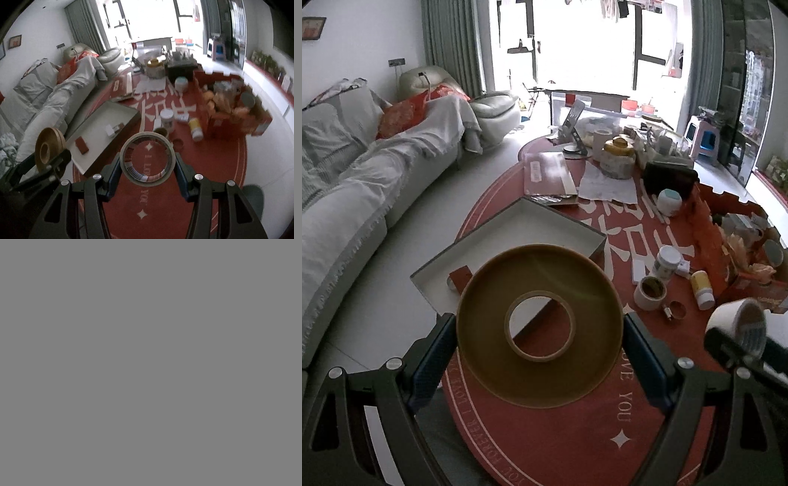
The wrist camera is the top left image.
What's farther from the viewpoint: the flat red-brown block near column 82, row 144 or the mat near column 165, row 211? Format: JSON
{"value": "flat red-brown block"}
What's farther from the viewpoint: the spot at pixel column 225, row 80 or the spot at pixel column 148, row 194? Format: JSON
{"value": "spot at pixel column 225, row 80"}
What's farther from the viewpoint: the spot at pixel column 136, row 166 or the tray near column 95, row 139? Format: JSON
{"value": "tray near column 95, row 139"}
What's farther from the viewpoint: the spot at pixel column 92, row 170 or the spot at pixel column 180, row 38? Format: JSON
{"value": "spot at pixel column 180, row 38"}
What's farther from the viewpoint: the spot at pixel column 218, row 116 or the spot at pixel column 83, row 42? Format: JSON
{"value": "spot at pixel column 83, row 42"}
